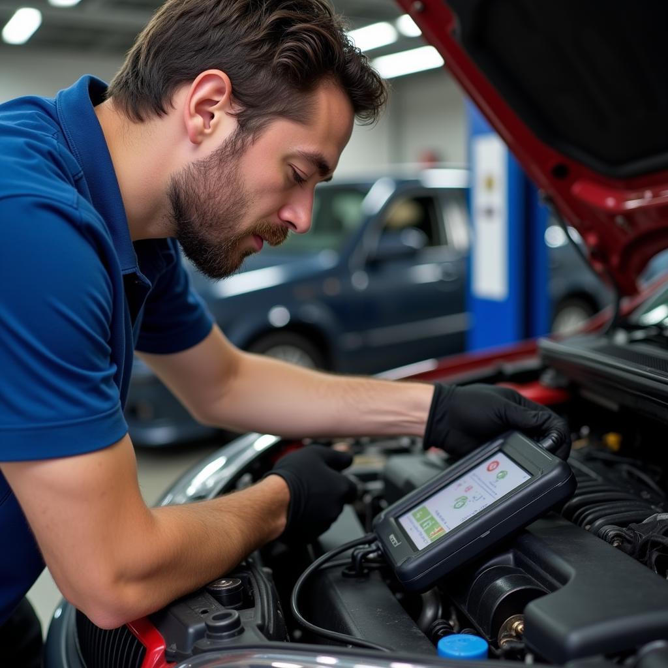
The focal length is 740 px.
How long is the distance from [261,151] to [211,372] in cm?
53

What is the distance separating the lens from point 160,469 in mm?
3672

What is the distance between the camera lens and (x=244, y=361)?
1501 mm

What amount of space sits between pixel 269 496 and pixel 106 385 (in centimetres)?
35

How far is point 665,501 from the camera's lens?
1164 millimetres

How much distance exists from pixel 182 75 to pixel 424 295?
3.50 meters

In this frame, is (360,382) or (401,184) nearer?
(360,382)

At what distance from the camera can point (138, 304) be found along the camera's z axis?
45.7 inches

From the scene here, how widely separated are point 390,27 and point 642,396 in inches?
345

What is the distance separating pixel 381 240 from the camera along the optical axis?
4.38 metres

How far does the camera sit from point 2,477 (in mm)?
940

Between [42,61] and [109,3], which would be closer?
[109,3]

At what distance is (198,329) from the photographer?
143 centimetres

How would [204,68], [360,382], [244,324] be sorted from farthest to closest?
[244,324] > [360,382] > [204,68]

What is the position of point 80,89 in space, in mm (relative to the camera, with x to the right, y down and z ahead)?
(-377, -363, 1105)

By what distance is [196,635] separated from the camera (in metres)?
0.83

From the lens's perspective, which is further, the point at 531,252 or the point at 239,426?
the point at 531,252

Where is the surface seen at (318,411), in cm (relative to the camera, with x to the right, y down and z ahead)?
(-3, 15, 142)

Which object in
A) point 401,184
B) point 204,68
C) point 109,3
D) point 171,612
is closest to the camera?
point 171,612

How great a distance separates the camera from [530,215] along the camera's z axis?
4016mm

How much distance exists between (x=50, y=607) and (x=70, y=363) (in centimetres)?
205

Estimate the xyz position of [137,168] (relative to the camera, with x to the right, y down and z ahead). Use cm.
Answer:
(-29, -24, 109)

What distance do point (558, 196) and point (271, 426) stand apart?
2.64 ft
